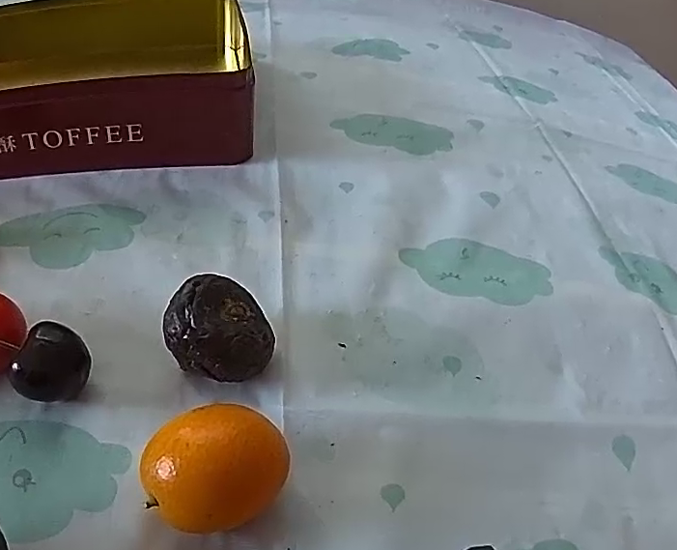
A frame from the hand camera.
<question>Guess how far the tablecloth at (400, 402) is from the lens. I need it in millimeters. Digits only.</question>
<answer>202</answer>
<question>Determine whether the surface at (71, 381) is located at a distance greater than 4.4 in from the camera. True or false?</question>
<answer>true</answer>
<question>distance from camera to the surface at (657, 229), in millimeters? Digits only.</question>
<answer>330</answer>
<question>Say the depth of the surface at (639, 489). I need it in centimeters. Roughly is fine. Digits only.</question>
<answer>19</answer>
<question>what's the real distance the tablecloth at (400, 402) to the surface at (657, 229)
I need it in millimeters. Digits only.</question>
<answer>231</answer>
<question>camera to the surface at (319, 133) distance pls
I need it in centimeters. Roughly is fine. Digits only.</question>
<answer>34</answer>
